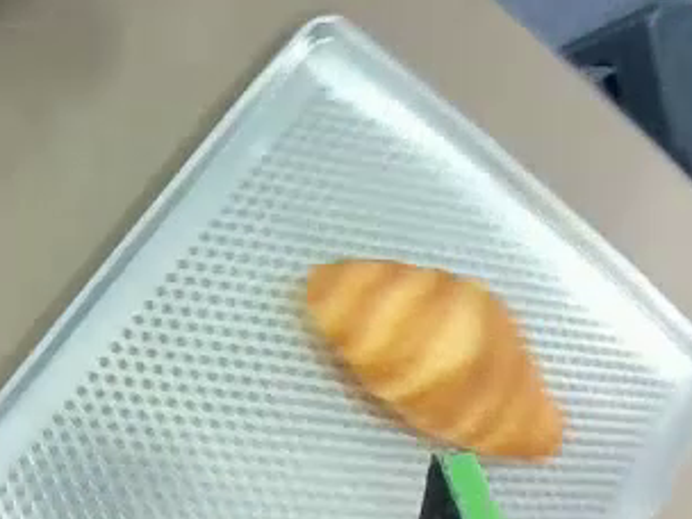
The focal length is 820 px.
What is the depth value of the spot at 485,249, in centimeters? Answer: 41.9 centimeters.
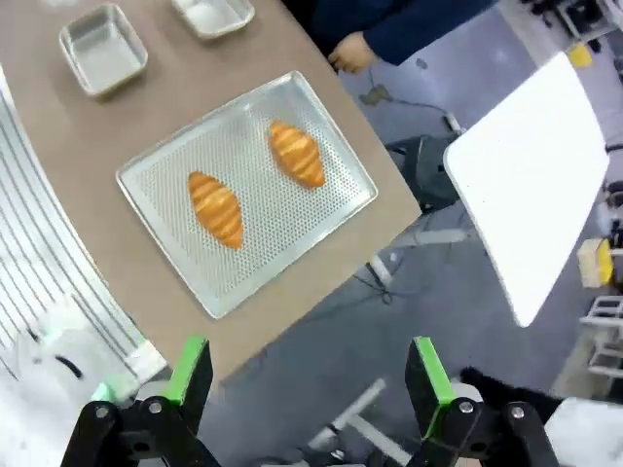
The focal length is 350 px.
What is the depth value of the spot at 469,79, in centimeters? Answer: 212.0 centimeters.
